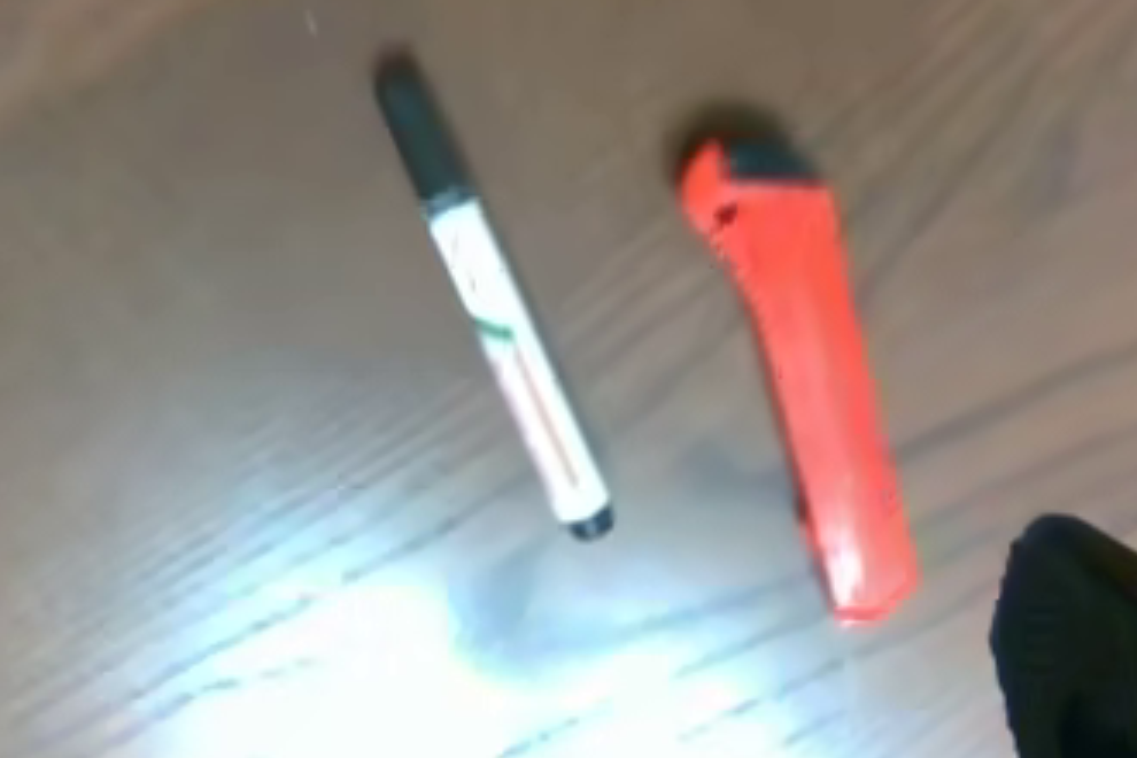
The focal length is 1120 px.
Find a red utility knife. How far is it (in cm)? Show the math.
Position in the image: (749, 191)
Opposite edges: (735, 138), (905, 597)
Size in the image = sqrt((905 - 735)**2 + (597 - 138)**2) = 489 px
True size ~ 14.3 cm
Depth = focal length * true size / size in the image = 1120 * 14.3 / 489 = 32.8 cm
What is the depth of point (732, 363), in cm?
32.4
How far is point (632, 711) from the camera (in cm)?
33.3
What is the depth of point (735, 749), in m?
0.34
